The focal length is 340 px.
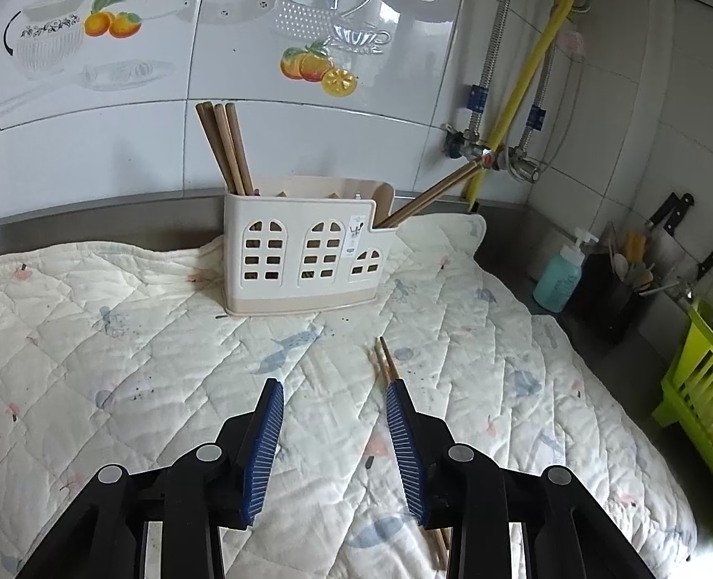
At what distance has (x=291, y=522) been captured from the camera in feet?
0.645

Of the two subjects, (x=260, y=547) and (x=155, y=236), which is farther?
(x=155, y=236)

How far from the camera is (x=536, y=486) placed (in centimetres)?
6.5

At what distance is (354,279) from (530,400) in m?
0.258

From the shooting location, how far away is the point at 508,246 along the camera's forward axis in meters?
0.674

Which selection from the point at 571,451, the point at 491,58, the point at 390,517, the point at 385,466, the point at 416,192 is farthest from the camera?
the point at 416,192

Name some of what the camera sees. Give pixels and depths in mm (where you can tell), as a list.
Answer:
- quilted mat (111, 332): 289 mm
- blue soap bottle (560, 277): 524 mm
- cream utensil caddy (310, 256): 353 mm
- green dish rack (712, 414)

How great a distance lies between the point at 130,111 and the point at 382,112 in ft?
1.017

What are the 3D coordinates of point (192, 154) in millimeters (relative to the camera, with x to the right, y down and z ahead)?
(-183, -155, 331)

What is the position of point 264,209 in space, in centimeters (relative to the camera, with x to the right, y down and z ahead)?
(-8.5, -7.5, 30.2)

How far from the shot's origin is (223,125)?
8.70 inches

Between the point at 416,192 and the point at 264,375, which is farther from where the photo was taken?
the point at 416,192

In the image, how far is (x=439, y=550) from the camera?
0.194 m

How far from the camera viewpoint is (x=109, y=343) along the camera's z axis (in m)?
0.277

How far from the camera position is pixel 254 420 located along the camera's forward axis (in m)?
0.091

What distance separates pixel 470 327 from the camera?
0.440 meters

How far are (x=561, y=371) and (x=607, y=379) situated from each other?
129 mm

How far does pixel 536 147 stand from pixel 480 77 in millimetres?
228
